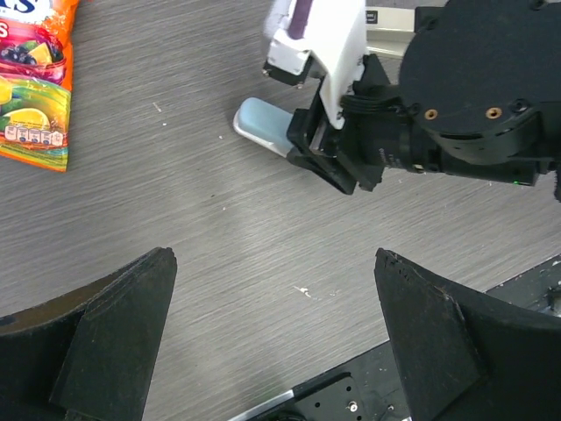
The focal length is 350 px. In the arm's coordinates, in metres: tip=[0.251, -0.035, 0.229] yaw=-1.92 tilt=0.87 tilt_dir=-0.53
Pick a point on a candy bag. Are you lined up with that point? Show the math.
Candy bag: pixel (36, 26)
Going straight down, the gripper lands at: (232, 223)
Error right in the image ≈ -0.165 m
Error up in the image ≈ 0.169 m
Image right, in the arm's axes = (cos(yaw), sin(yaw)) = (cos(-1.92), sin(-1.92)) = (-0.342, -0.940)
Image up, in the arm's axes = (-sin(yaw), cos(yaw)) = (0.940, -0.342)
Move = error right × image right + error up × image up = -0.165 × (-0.342, -0.940) + 0.169 × (0.940, -0.342) = (0.215, 0.097) m
Target = tip + move = (0.251, -0.035) + (0.215, 0.097) = (0.466, 0.062) m
Distance to move = √(0.215² + 0.097²) = 0.236 m
Lined up (within 0.02 m)? 0.236 ≥ 0.02, so no
